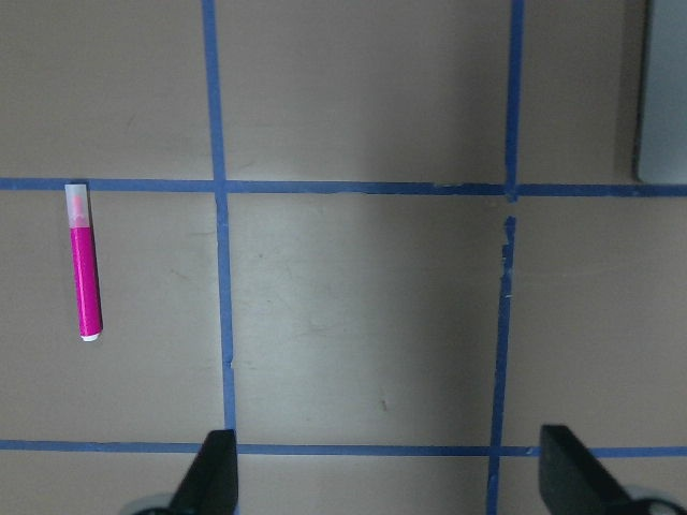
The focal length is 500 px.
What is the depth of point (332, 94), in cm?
39.8
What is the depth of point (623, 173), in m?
0.412
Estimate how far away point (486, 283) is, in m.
0.430
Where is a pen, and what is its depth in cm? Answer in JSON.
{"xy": [77, 195], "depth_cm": 41.0}
